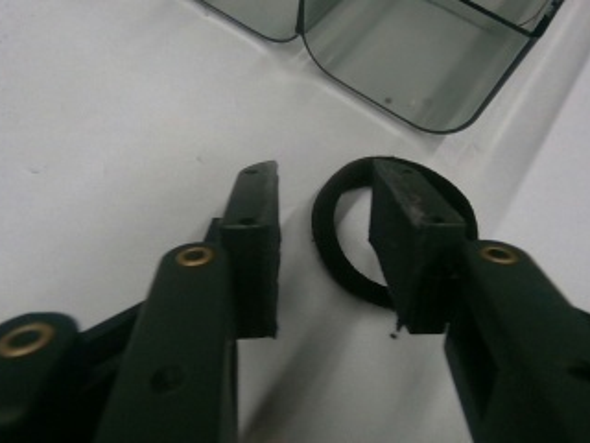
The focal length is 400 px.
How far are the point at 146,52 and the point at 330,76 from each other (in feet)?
0.204

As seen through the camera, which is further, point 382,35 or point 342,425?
point 382,35

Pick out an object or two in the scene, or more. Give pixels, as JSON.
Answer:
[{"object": "black ring", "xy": [347, 250]}]

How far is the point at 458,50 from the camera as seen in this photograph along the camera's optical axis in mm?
145

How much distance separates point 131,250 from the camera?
10.6cm

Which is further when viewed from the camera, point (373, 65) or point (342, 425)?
point (373, 65)

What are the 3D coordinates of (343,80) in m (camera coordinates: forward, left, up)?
(0.134, -0.016, 0.047)

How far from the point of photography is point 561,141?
132mm

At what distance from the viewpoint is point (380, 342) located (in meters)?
0.102

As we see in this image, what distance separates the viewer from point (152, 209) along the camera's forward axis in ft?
0.365

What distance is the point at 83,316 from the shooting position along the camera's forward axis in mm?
99

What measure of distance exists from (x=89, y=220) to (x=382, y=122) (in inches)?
3.62

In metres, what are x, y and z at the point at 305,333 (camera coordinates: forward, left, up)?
(0.102, -0.003, -0.028)

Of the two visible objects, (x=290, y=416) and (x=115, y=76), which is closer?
(x=290, y=416)

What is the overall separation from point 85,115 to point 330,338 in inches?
3.84

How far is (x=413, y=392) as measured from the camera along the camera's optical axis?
0.321 ft

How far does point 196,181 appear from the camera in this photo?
116 mm

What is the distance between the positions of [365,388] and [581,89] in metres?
0.132
